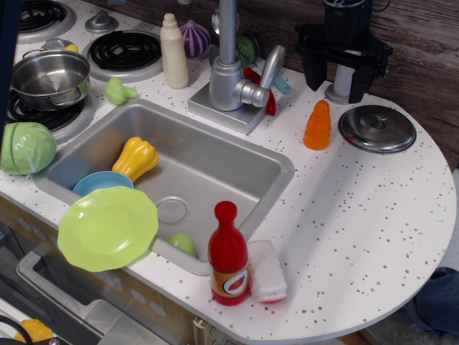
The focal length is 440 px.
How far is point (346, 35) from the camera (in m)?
0.41
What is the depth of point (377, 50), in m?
0.41
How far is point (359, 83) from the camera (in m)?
0.44
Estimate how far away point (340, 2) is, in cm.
39.1
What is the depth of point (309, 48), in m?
0.45
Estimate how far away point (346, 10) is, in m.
0.39
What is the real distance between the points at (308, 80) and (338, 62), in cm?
4.1
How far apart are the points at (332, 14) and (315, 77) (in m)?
0.08
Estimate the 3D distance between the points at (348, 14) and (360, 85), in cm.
7.4
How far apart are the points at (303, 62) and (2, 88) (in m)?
0.36
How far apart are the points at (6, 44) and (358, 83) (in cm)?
36.1
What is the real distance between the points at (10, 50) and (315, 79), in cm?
37.9
